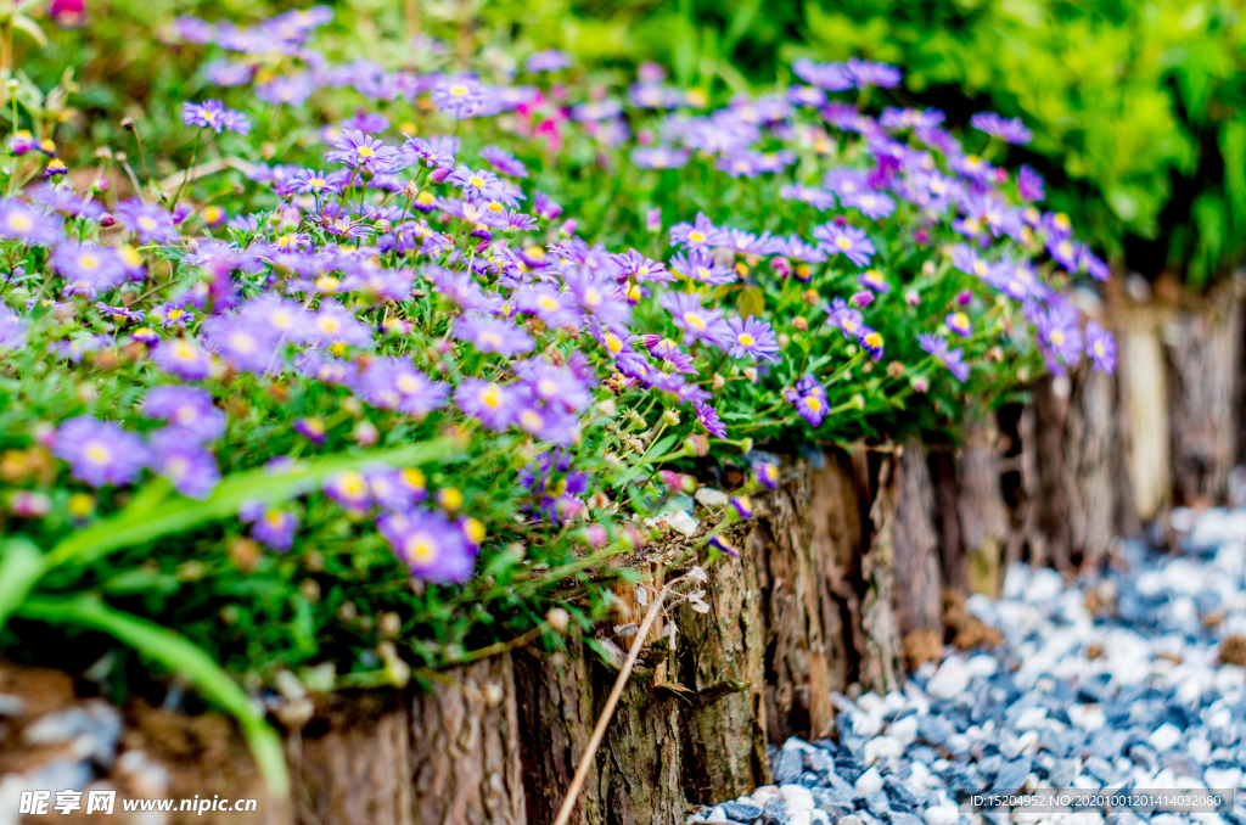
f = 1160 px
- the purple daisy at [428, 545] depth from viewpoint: 12.6 in
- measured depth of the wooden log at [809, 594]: 20.1 in
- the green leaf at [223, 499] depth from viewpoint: 11.8 in
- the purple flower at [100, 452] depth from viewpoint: 11.9 in
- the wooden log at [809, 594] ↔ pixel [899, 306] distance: 5.4 in
